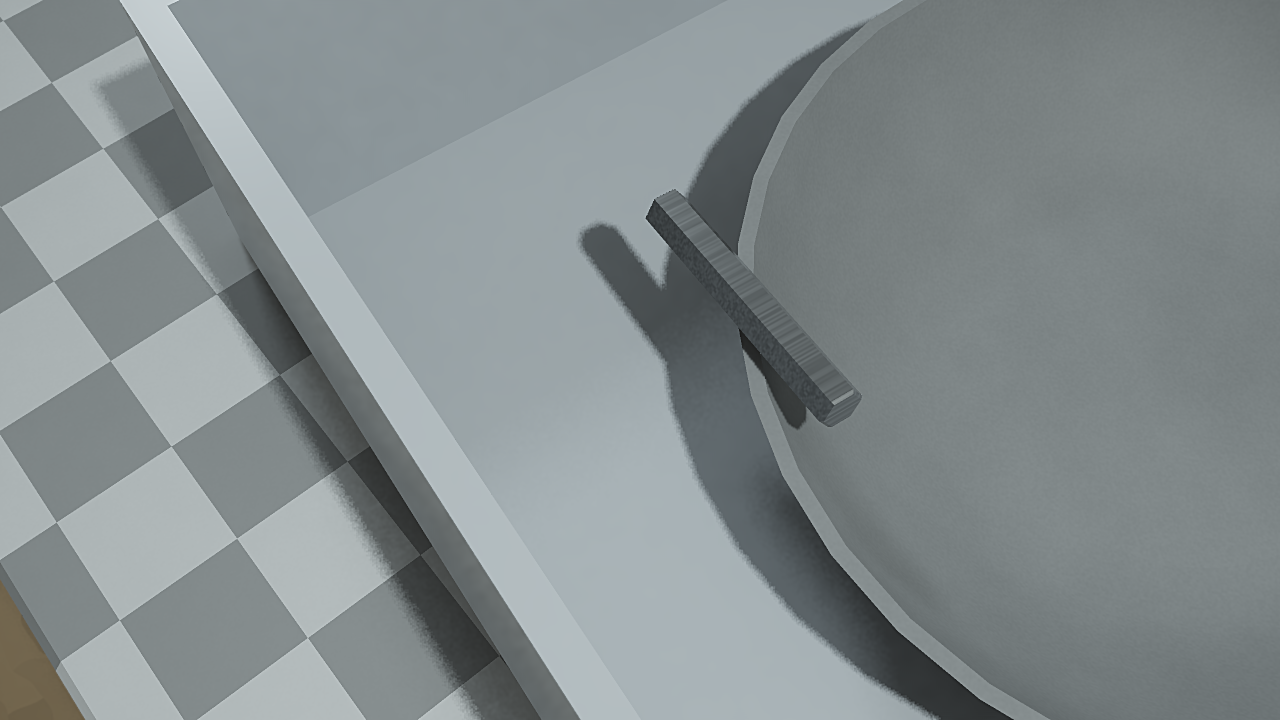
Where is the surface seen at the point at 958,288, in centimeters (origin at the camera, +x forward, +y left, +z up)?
(27.7, -6.9, 1.5)

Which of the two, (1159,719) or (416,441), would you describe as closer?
(416,441)

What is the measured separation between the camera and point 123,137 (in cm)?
30.9

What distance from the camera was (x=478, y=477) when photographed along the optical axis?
0.184 meters

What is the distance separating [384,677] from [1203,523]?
161 mm

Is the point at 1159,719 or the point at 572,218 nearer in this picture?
the point at 1159,719

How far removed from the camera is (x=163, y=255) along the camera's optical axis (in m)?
0.292

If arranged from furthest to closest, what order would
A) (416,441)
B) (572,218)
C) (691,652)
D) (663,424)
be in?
(572,218) → (663,424) → (691,652) → (416,441)

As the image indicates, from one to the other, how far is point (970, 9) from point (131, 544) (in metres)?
0.207

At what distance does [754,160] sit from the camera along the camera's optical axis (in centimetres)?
30.0

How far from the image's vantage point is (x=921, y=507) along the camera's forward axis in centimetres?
24.6

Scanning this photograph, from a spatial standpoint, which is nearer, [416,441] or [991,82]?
[416,441]

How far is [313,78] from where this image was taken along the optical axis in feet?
0.859

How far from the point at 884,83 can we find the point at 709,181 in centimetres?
4.7

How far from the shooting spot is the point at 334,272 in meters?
0.201

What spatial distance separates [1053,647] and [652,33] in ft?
0.566

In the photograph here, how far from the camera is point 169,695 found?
245 millimetres

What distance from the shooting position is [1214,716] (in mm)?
221

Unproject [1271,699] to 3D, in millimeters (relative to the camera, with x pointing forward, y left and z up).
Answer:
(225, -110, -59)

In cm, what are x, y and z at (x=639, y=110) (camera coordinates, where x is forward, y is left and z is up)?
(30.7, 0.0, 6.0)

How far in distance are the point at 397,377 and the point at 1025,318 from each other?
5.68 inches

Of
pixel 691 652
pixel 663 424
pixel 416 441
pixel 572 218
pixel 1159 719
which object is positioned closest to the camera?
pixel 416 441

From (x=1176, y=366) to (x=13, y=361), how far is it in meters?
0.248
